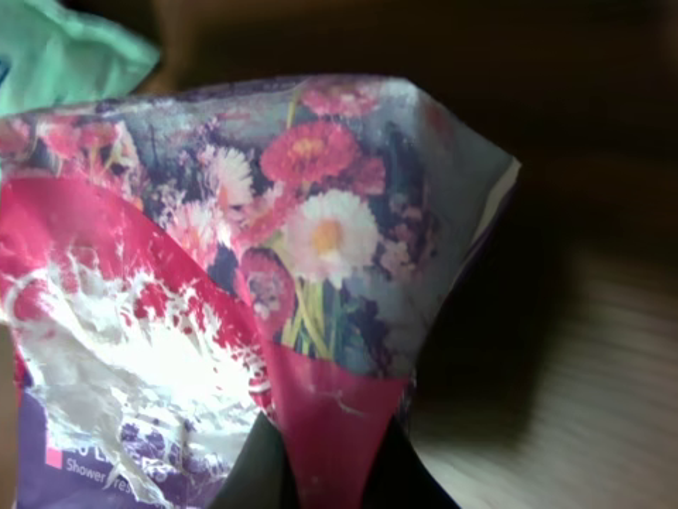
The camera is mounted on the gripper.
**Question:** How far away does pixel [55, 98] sit from the point where this was shot? Measure in cm. A rough figure will do. Leave out the unit.
**Answer:** 15

**Question:** Find the distance between pixel [390, 426] and the camera. Measure in cm. A rough figure will do. Leave out the unit.
**Answer:** 7

**Question:** closest to cam between pixel [647, 67] and pixel [325, 287]?
**Answer:** pixel [325, 287]

**Question:** Roughly how far is pixel [325, 287] from pixel [647, 67] in the actual scene? Measure in cm. A rough figure will do. Leave out the unit.
**Answer:** 8

**Question:** From the camera, how far is pixel [499, 316]? Measure in cm. A rough figure will do. Leave out the unit.
**Answer:** 12

**Question:** What distance separates pixel [390, 426] from pixel [441, 45]? Measure in cm. A rough figure will do. Leave out the unit.
**Answer:** 9

